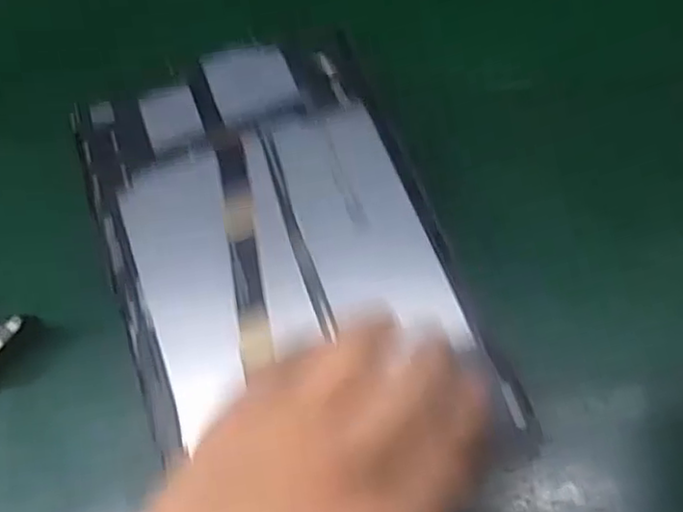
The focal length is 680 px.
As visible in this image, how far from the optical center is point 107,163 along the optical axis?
0.349m

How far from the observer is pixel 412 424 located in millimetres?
242

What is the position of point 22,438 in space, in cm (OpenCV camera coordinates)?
(-15.7, 9.0, 34.0)

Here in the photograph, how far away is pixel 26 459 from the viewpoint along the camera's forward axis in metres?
0.338

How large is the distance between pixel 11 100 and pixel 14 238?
0.121m

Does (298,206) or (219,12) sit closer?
(298,206)

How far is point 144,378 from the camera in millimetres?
308

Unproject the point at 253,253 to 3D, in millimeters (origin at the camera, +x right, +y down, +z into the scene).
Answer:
(-42, -1, 326)

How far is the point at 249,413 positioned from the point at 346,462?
4.0 centimetres

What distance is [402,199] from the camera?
325mm

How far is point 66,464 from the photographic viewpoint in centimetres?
34.6

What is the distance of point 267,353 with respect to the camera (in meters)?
0.305

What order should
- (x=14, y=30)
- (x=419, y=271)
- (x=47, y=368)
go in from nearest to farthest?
(x=419, y=271), (x=47, y=368), (x=14, y=30)

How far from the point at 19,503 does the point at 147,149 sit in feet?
0.601

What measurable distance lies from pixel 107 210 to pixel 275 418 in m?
0.161

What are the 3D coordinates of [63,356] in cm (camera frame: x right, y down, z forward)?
(-14.3, 5.2, 35.6)

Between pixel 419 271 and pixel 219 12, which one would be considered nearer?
pixel 419 271

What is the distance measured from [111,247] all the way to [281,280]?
0.086 metres

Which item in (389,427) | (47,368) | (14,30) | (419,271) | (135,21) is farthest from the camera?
(135,21)

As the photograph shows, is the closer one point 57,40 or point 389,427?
point 389,427

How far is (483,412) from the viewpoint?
0.900 feet

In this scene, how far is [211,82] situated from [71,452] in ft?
0.666

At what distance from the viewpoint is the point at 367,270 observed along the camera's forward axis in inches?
12.54
